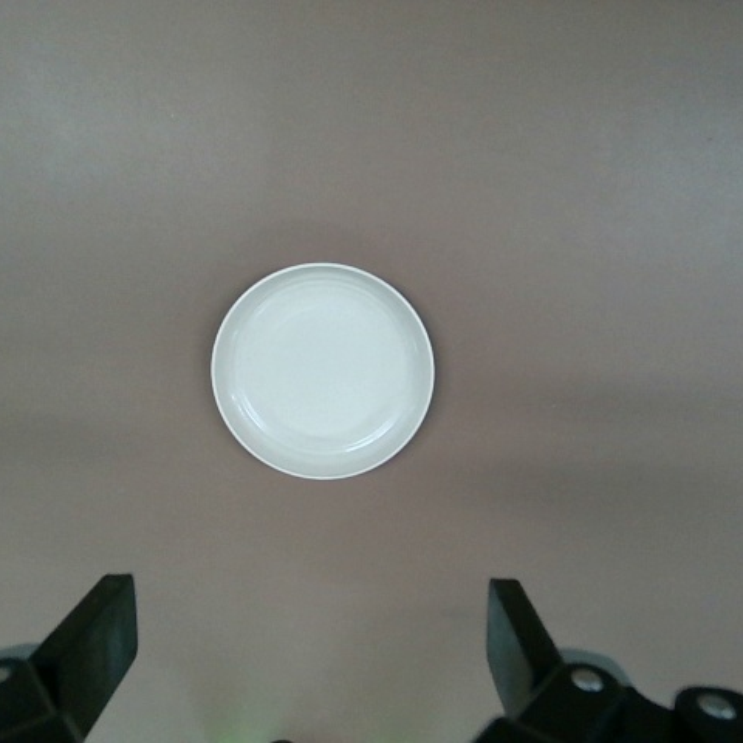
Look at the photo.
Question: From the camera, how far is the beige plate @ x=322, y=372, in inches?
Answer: Approx. 21.9 inches.

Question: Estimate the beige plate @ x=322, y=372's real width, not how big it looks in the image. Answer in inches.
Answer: Approx. 7.9 inches.

